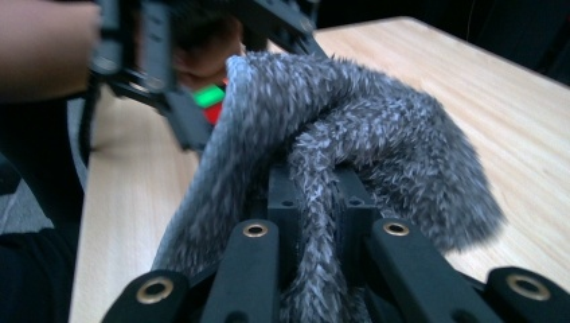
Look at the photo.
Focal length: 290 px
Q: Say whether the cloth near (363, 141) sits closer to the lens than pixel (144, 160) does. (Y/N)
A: Y
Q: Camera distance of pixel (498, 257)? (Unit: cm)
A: 21.9 centimeters
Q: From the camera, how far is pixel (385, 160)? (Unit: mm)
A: 94 millimeters
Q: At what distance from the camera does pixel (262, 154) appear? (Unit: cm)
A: 8.4 centimeters
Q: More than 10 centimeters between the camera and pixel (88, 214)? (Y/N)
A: Y
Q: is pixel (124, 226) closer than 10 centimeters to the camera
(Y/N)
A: N
